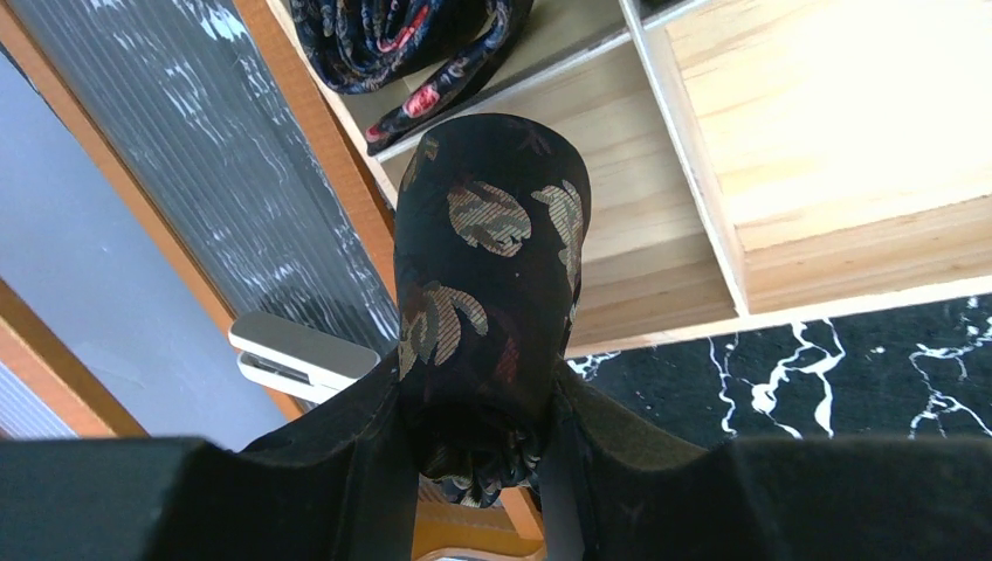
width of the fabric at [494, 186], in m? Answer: It measures about 0.041 m.
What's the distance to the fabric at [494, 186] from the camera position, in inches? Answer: The camera is 4.6 in from the fabric at [494, 186].
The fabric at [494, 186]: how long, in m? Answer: Approximately 0.091 m.
